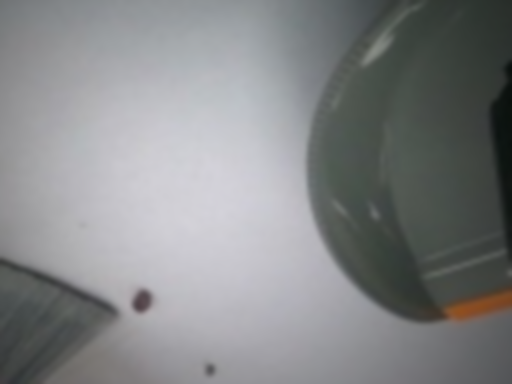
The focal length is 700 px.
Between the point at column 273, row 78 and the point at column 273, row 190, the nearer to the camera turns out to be the point at column 273, row 78.
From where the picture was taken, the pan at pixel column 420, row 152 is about 220 mm away.
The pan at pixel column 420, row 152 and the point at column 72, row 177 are 124 mm apart.
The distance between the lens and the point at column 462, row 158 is 219 mm.
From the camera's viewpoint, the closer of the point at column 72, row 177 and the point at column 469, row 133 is the point at column 469, row 133.
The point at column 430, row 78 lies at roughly 200 mm from the camera.
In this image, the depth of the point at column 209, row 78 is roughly 214 mm.
